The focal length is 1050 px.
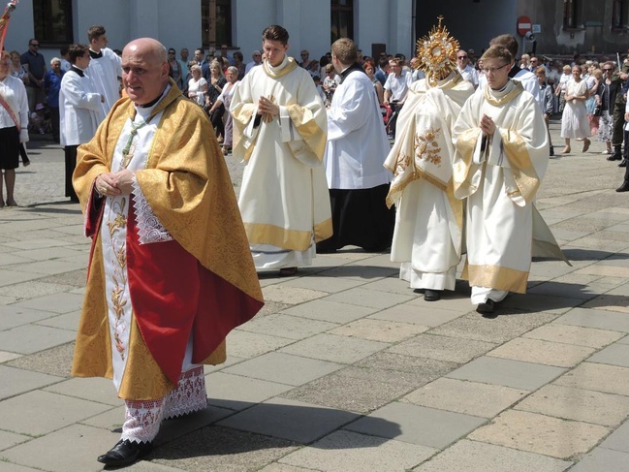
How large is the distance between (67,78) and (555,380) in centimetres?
819

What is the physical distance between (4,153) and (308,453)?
8102 millimetres

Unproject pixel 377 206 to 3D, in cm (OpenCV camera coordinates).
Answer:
(56, -26, 938)

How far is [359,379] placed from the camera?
5.51 m

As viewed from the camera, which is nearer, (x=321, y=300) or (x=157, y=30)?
(x=321, y=300)

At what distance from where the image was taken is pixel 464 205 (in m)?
7.49

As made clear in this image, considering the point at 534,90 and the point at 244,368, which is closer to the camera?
the point at 244,368

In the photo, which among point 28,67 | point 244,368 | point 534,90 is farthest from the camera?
point 28,67

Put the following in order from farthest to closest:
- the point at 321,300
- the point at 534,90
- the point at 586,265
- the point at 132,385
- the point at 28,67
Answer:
the point at 28,67, the point at 534,90, the point at 586,265, the point at 321,300, the point at 132,385

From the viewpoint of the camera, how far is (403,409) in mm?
5032

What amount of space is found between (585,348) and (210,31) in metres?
20.5

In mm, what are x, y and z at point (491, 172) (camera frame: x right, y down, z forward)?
(1186, -428, 7015)

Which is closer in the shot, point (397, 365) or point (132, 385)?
point (132, 385)

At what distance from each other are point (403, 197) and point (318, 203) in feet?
3.44

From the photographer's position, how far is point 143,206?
14.2 feet

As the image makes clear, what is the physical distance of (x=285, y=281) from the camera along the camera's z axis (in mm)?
8068

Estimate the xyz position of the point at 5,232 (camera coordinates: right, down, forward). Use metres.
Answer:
(-3.02, -0.04, 10.14)

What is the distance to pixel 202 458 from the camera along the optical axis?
4.36 meters

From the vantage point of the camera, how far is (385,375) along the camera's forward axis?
18.3ft

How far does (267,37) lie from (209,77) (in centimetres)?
1459

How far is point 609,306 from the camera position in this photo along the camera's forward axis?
7.24m

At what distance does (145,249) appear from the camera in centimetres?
436

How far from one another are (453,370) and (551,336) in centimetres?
102
